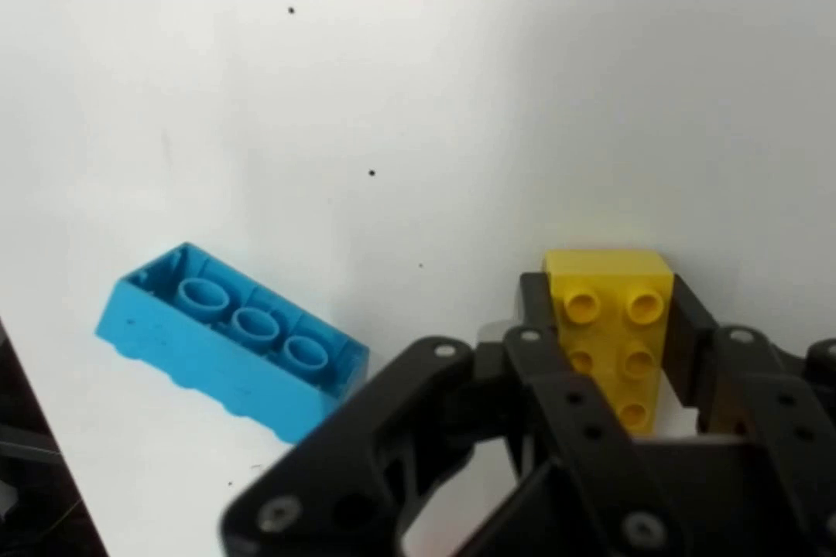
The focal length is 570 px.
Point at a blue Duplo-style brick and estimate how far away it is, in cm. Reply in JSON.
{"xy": [217, 368], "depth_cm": 15.1}
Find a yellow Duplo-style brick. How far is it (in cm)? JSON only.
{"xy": [608, 267], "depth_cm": 15.4}
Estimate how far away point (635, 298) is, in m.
0.148
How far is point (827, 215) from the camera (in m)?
0.160
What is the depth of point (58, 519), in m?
1.338
